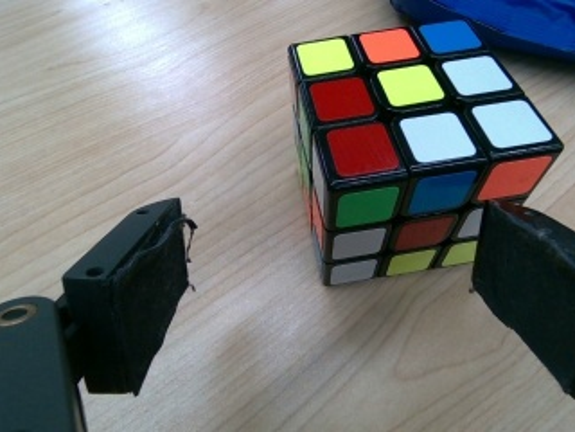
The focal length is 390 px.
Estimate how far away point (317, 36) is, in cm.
21.2
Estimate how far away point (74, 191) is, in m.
0.163
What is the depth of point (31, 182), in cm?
16.7
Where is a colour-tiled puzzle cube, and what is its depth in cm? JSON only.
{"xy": [426, 139], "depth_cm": 9.0}
